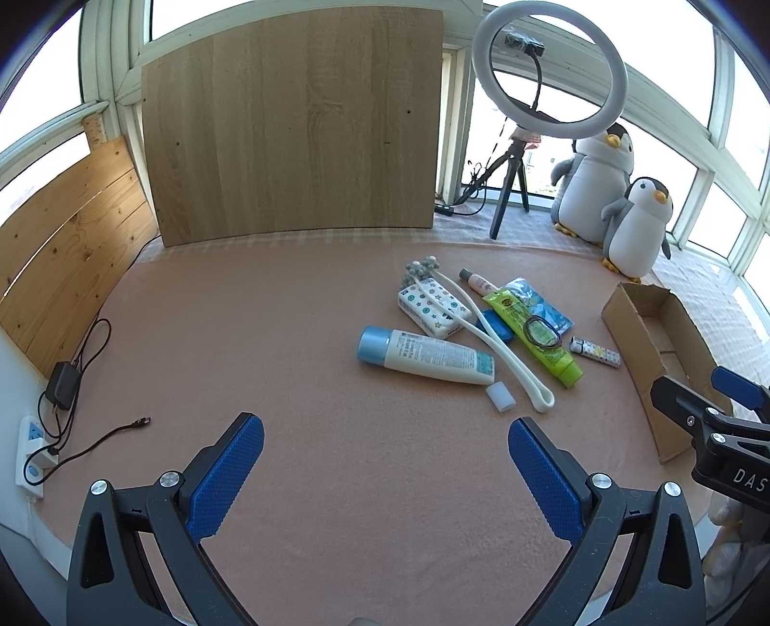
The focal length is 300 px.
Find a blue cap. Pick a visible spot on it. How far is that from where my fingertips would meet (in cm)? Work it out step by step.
Where the fingertips would meet: pixel (386, 405), depth ≈ 13.1 cm
Blue cap: pixel (373, 346), depth ≈ 29.6 cm
Ahead = object depth - fingertip depth = 29.6 - 13.1 = 16.5 cm
Right of the fingertips ≈ -1.4 cm
Down from the fingertips ≈ -1.7 cm
Straight-line distance = sqrt(ahead^2 + right^2 + down^2) = sqrt(16.5^2 + (-1.4)^2 + (-1.7)^2) = 16.6 cm
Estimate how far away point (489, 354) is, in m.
0.307
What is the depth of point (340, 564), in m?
0.182
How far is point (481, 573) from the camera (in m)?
0.175
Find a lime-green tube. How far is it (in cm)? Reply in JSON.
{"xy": [506, 305], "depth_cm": 34.6}
